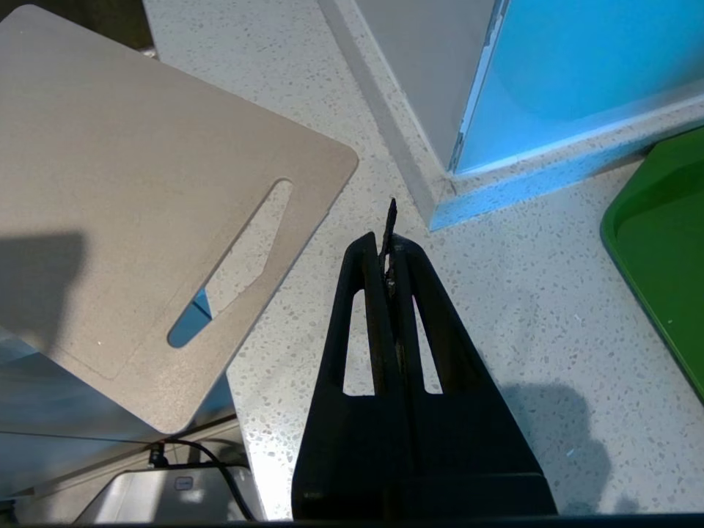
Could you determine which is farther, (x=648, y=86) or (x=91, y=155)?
(x=91, y=155)

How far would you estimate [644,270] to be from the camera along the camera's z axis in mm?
349

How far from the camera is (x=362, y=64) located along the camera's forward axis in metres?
0.389

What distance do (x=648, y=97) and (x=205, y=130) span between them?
1.113 ft

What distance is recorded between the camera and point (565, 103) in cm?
27.9

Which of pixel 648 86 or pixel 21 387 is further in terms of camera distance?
pixel 21 387

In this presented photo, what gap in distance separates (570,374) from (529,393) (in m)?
0.032

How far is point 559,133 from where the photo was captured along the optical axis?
318mm

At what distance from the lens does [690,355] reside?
1.058 feet

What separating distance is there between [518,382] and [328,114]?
27.0 cm

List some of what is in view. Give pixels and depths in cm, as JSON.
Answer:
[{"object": "counter", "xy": [515, 308], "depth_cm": 34.4}]

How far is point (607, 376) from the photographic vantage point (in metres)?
0.324

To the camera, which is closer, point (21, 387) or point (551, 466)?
point (551, 466)

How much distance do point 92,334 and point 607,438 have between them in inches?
14.41

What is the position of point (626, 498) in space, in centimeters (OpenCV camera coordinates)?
(17.3, 14.7, 29.6)

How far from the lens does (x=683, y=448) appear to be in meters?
0.306

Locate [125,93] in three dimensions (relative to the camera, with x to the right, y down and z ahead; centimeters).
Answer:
(-20.9, -15.7, 42.5)

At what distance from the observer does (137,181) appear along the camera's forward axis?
39.0 cm
